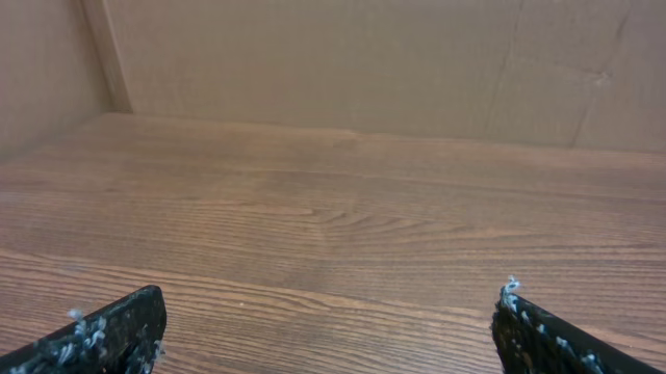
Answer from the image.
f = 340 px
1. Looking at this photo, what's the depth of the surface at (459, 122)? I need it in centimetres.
58.3cm.
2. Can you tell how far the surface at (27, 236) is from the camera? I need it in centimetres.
35.9cm.
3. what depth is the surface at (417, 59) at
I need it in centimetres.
54.2cm.
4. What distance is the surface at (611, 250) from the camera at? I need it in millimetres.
349mm.
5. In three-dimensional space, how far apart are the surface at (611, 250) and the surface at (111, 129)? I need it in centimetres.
75.9cm.
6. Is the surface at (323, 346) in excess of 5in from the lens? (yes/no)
Yes.
